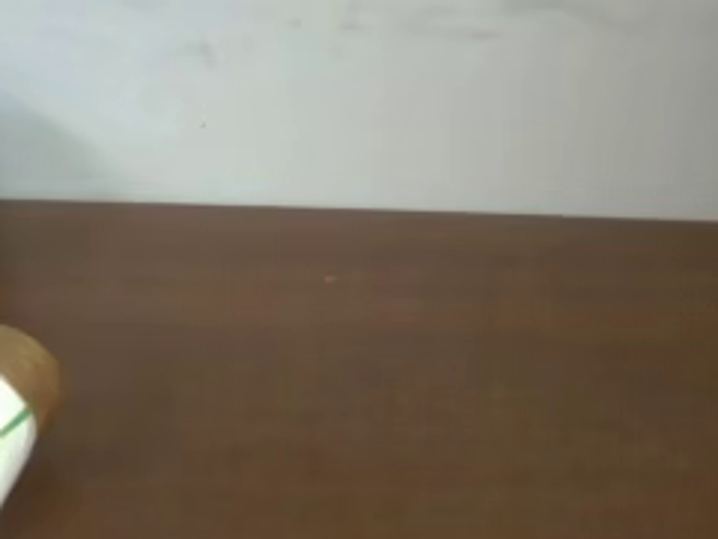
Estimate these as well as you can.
**Question:** How far apart, point to point, are pixel (x=186, y=474) and pixel (x=510, y=49)?
1. 0.185 m 2. 0.614 m 3. 0.337 m
**Answer:** 3.

**Question:** Which has the lower depth value, pixel (x=207, y=174) or pixel (x=87, y=510)?
1. pixel (x=87, y=510) 2. pixel (x=207, y=174)
**Answer:** 1.

**Question:** Please tell me the depth of pixel (x=25, y=269) as seen from the camera.
1. 0.328 m 2. 0.540 m 3. 0.889 m
**Answer:** 2.

**Question:** Could you check which is nearer to the camera, pixel (x=507, y=373) or pixel (x=353, y=102)?
1. pixel (x=353, y=102) 2. pixel (x=507, y=373)
**Answer:** 2.

**Question:** Determine the distance from pixel (x=87, y=510) to pixel (x=207, y=174).
1. 0.304 m 2. 0.172 m
**Answer:** 1.

**Question:** In this image, which is closer: pixel (x=186, y=474) or pixel (x=510, y=49)?
1. pixel (x=510, y=49) 2. pixel (x=186, y=474)
**Answer:** 2.

